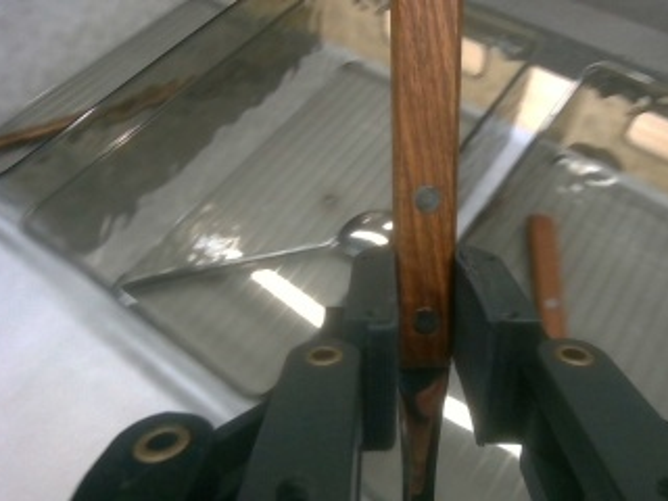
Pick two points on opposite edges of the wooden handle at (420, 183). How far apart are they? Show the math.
Real size ≈ 1.1 cm
Edge pixels: (395, 183), (456, 183)
Size in the image = 456 - 395 = 61 px
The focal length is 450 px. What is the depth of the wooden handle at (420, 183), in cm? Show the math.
Depth = focal length * real size / size in the image = 450 * 1.1 / 61 = 8.1 cm
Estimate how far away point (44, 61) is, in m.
0.351
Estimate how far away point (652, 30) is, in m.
1.490
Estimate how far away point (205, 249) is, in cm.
28.8
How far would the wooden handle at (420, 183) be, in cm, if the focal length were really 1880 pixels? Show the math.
Depth = focal length * real size / size in the image = 1880 * 1.1 / 61 = 33.9 cm
